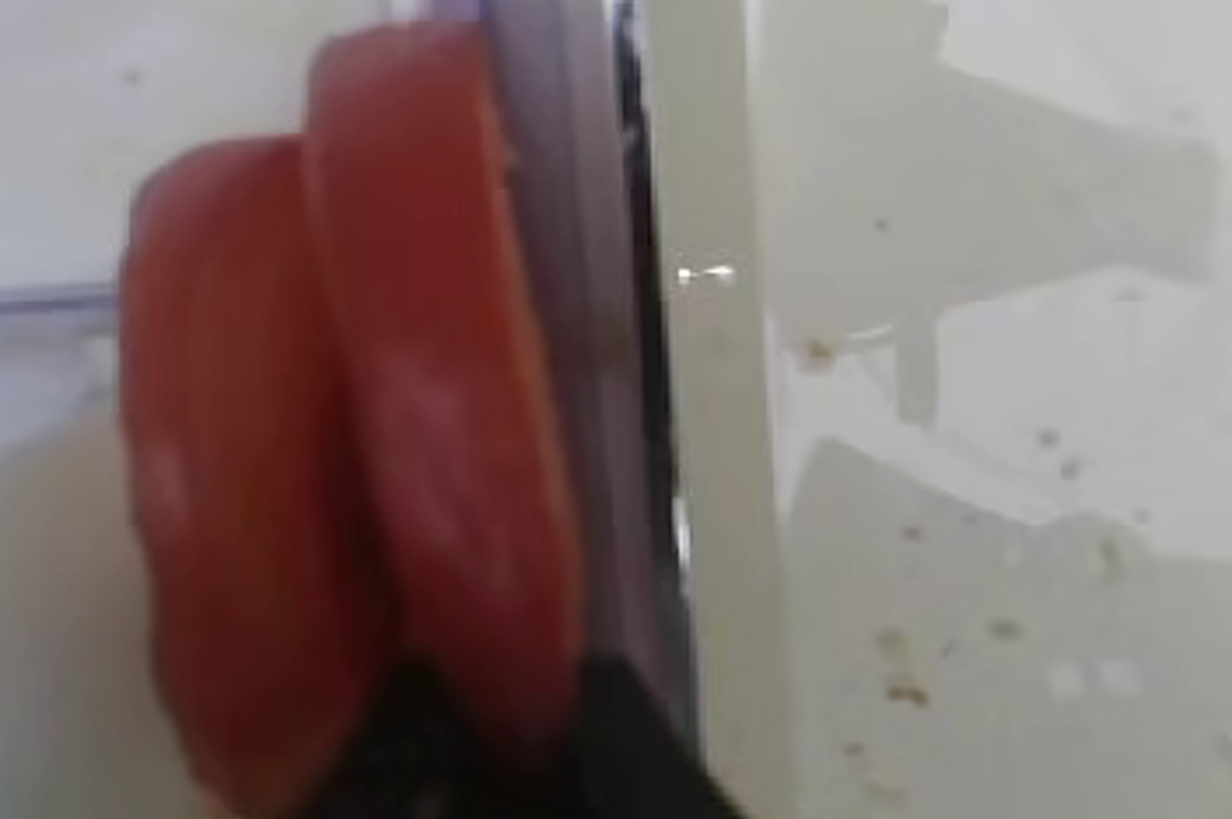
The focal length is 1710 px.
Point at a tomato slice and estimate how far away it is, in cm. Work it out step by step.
Location: (271, 593)
Edges: (134, 510), (357, 463)
Span in pixels = √((357 − 134)² + (510 − 463)²) = 228 px
Real span ≈ 1.5 cm
Distance from the camera = focal length × real span ÷ span in pixels = 1710 × 1.5 ÷ 228 = 11.2 cm
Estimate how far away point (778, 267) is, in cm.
16.2
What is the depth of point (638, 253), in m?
0.16
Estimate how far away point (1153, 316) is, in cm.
15.9
